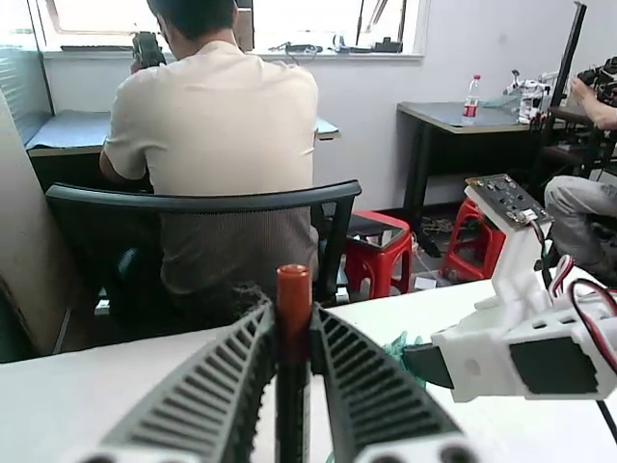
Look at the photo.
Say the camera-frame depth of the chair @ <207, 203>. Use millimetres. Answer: 673 mm
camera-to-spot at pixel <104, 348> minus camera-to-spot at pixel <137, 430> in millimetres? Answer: 568 mm
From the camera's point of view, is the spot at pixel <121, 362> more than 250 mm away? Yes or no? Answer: yes
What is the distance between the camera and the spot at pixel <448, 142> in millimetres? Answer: 2584 mm
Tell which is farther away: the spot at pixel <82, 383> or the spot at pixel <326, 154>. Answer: the spot at pixel <326, 154>
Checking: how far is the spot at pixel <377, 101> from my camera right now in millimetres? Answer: 2498 mm
